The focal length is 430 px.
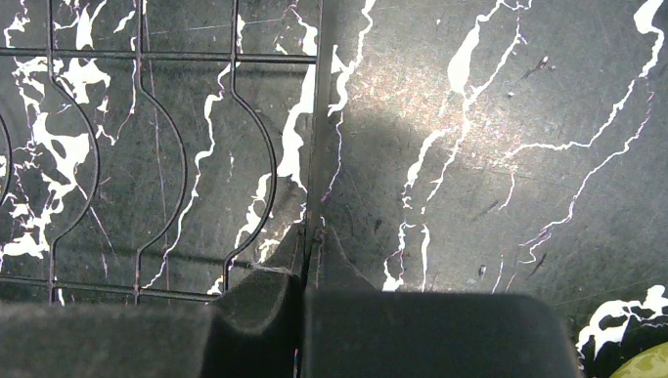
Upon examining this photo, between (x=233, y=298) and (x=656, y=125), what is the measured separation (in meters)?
0.175

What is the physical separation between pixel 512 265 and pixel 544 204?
28 millimetres

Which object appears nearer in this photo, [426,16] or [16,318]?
[16,318]

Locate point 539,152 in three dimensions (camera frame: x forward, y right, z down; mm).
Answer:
(171, 83, -15)

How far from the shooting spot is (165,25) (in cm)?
17.6

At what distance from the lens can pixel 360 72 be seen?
6.77 inches

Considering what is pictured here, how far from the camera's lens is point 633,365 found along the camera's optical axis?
0.160m

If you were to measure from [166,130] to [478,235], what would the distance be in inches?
5.50

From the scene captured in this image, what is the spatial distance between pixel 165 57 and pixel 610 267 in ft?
0.673

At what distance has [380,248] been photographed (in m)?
0.181

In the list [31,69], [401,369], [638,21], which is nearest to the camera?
[401,369]

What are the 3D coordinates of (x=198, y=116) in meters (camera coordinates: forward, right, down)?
(0.180, -0.058, -0.031)

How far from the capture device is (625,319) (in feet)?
0.579

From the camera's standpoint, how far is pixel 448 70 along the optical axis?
16.9 cm

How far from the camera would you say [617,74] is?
0.164 metres

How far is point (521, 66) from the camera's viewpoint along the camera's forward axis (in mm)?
167

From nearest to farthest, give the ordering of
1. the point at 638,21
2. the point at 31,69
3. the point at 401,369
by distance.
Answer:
the point at 401,369 → the point at 638,21 → the point at 31,69

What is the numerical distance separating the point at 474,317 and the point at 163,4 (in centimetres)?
18.5

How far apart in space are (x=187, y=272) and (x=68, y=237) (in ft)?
0.188

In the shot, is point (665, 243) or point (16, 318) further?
point (665, 243)

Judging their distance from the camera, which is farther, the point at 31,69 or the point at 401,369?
the point at 31,69

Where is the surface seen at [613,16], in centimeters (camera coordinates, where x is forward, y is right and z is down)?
(16.2, 10.8, -6.7)

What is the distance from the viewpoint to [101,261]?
0.629 ft
